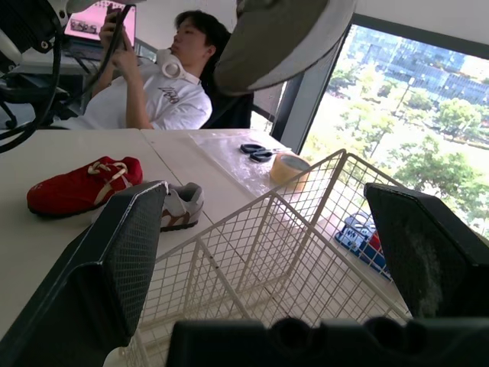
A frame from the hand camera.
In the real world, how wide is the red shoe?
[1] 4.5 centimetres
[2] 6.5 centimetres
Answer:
2
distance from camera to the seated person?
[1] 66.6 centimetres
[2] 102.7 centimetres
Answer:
2
